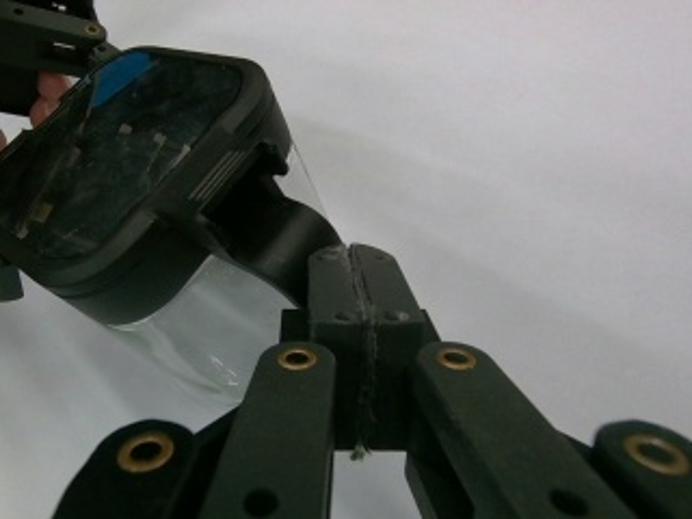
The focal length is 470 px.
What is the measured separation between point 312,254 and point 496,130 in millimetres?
144

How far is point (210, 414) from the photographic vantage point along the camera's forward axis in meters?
0.16

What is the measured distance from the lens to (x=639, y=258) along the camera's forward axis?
6.15 inches

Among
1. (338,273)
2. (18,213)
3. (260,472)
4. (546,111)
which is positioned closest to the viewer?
(260,472)

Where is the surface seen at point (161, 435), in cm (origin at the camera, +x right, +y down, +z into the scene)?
(-2.3, 2.2, 5.6)

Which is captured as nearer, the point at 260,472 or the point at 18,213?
the point at 260,472

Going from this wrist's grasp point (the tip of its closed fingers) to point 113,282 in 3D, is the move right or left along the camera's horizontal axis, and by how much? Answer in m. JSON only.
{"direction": "left", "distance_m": 0.049}

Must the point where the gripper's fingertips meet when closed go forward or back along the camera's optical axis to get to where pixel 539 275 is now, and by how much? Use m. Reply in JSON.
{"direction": "forward", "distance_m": 0.048}

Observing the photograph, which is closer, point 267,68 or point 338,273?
point 338,273

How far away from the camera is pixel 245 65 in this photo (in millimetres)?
112

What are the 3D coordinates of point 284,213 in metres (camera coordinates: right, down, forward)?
(-0.011, -0.008, 0.085)

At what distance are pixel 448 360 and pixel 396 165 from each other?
14.4 centimetres

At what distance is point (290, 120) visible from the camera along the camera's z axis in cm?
24.3

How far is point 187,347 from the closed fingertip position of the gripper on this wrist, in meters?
0.05

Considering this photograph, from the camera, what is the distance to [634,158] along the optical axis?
178mm

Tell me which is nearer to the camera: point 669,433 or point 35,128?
point 669,433

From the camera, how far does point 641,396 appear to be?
0.13 metres

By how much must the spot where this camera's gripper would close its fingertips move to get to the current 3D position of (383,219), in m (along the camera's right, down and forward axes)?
(0.015, -0.022, 0.078)

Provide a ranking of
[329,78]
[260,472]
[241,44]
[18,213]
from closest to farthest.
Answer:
[260,472] → [18,213] → [329,78] → [241,44]

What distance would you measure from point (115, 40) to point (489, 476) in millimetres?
424

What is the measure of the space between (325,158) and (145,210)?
133mm

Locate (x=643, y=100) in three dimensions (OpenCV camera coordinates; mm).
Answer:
(116, -62, 192)

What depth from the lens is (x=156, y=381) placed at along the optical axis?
174 mm

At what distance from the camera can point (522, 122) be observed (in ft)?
0.66

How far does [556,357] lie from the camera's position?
0.14m

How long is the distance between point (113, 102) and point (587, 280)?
0.15m

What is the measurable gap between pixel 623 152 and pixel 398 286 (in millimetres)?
139
